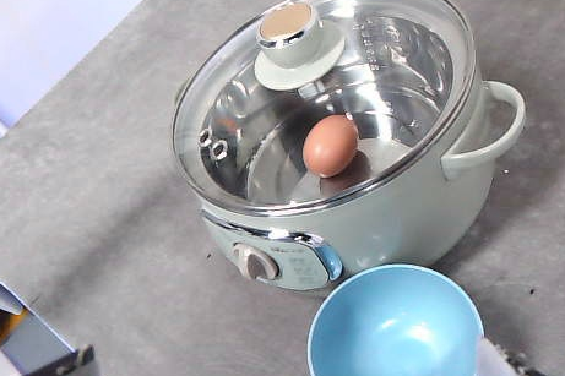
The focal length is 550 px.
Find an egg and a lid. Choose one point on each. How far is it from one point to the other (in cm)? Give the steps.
Egg: at (331, 140), depth ≈ 45.0 cm
Lid: at (378, 53), depth ≈ 45.0 cm
Difference in the image plane ≈ 8.0 cm
Depth difference = 45.0 - 45.0 = 0.0 cm
Distance = √(difference in the image plane² + depth difference²) = √(8.0² + 0.0²) = 8.0 cm
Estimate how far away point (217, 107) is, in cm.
46.6
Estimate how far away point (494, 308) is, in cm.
41.9
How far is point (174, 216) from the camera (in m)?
0.600
